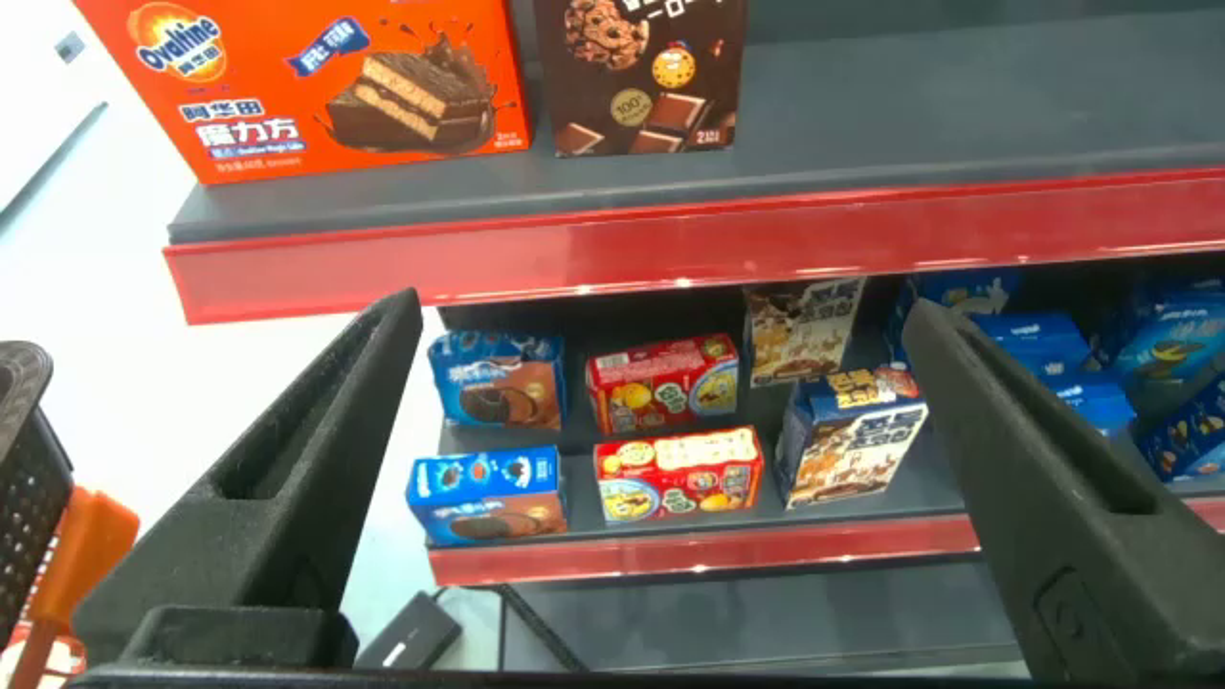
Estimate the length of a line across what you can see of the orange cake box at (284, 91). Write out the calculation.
Actual span ≈ 16.4 cm
Opposite edges: (140, 91), (521, 91)
Span in the image = 521 - 140 = 381 px
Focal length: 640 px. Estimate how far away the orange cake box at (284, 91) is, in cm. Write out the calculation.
Depth = focal length · actual span / span in the image = 640 · 16.4 / 381 = 27.5 cm
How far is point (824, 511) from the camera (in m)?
0.584
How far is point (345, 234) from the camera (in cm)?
28.2
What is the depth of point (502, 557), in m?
0.596
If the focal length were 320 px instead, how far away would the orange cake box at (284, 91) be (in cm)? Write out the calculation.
Depth = focal length · actual span / span in the image = 320 · 16.4 / 381 = 13.8 cm
